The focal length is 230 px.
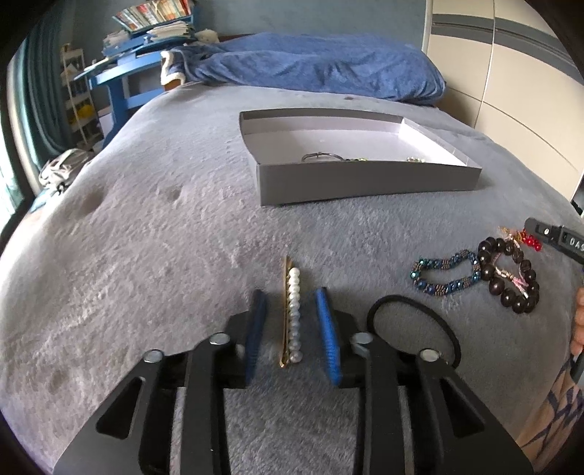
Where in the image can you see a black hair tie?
(412, 325)

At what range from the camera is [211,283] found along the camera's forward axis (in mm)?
123

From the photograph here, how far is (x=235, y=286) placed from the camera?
12.2cm

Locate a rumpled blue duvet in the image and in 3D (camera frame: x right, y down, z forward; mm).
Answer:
(314, 66), at (97, -780, 778)

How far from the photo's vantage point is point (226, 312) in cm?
11.0

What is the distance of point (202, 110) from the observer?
43.7 centimetres

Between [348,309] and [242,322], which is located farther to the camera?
[348,309]

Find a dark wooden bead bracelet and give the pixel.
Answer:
(511, 274)

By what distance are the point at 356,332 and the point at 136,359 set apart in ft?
0.35

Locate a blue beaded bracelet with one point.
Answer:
[445, 274]

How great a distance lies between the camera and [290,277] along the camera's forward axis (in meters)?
0.13

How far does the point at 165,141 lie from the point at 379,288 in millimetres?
346

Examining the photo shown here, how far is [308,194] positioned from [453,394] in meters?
0.16

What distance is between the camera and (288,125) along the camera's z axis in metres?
0.30

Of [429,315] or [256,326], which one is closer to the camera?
[256,326]

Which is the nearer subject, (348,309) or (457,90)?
(348,309)

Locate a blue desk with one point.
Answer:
[120,73]

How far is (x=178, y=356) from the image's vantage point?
0.221 ft

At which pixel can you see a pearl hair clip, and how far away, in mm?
(292, 311), 113 mm

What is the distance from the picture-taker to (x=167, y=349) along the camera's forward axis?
0.297 feet

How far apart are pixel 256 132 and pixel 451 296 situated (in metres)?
0.30

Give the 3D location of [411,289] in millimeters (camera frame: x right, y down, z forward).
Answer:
(75, 30, 126)

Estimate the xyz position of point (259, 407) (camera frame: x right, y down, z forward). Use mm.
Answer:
(-14, 71, 76)
